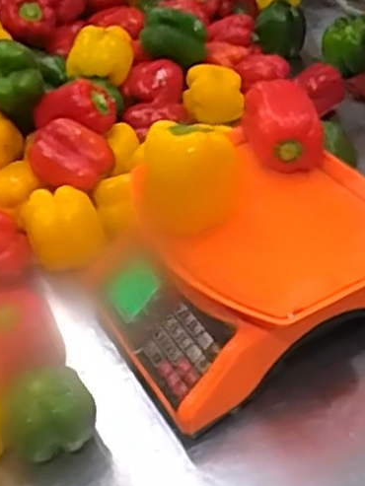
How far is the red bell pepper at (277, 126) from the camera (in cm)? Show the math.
Endpoints: (283, 79), (283, 173)
Physical span ≈ 9.7 cm
Span in pixels = 173 − 79 = 94 px
Focal length ≈ 690 px
Distance = focal length × physical span / span in pixels = 690 × 9.7 / 94 = 71.2 cm
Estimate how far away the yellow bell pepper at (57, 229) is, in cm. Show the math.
Endpoints: (44, 188), (74, 269)
Physical span ≈ 9.9 cm
Span in pixels = √((74 − 44)² + (269 − 188)²) = 86 px
Distance = focal length × physical span / span in pixels = 690 × 9.9 / 86 = 79.4 cm
